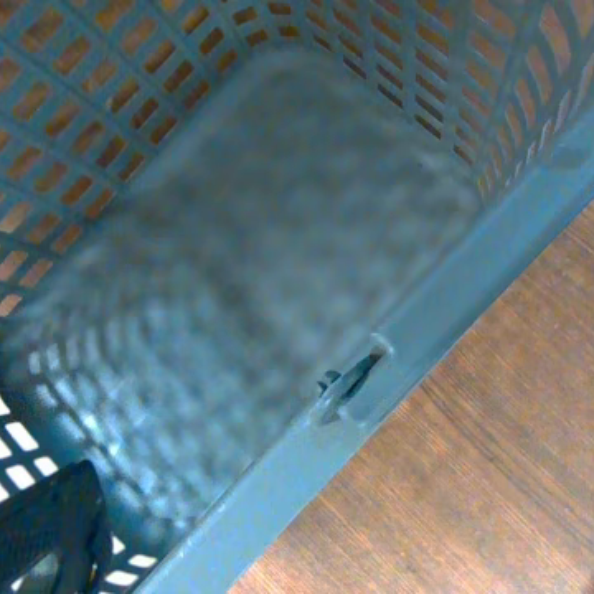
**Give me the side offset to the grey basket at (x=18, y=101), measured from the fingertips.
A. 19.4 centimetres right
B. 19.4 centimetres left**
B

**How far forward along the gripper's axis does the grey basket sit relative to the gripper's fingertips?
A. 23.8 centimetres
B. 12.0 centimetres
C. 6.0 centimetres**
A

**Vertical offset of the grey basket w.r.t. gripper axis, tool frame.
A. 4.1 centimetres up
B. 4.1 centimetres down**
A

